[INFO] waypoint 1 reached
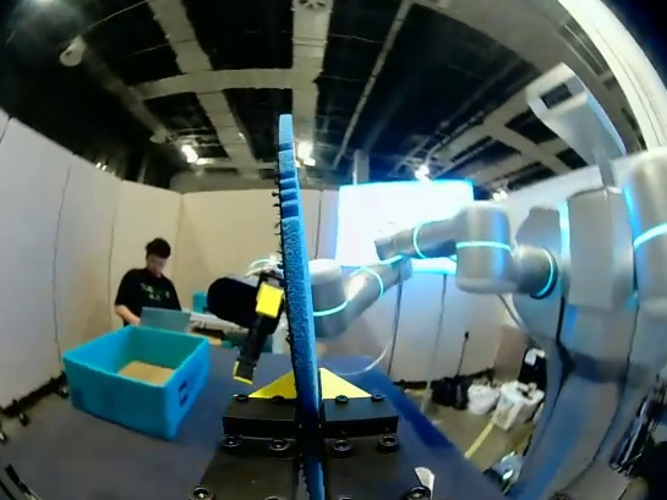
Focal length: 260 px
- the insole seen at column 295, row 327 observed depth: 0.08 meters.
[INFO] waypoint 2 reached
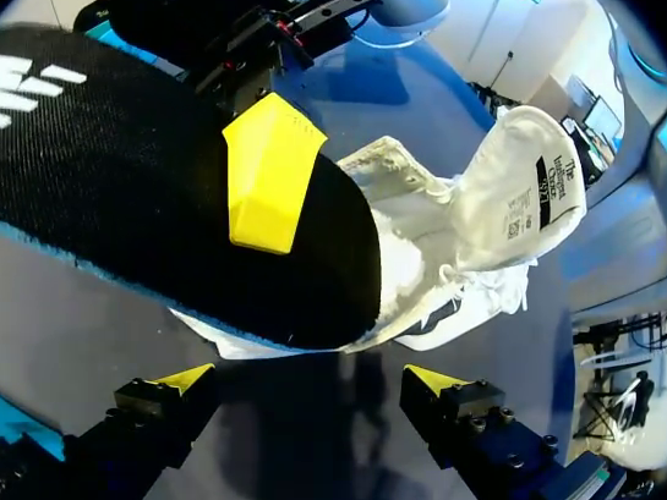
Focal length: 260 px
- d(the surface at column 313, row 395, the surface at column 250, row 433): 0.06 meters.
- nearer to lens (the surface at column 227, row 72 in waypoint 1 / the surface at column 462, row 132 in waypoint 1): The surface at column 227, row 72 in waypoint 1.
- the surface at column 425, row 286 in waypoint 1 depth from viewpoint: 2.36 meters.
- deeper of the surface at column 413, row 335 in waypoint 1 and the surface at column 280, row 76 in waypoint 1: The surface at column 280, row 76 in waypoint 1.
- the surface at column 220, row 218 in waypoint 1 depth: 2.51 meters.
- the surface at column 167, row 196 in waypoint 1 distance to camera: 2.42 meters.
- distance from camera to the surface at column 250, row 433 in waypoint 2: 0.15 meters.
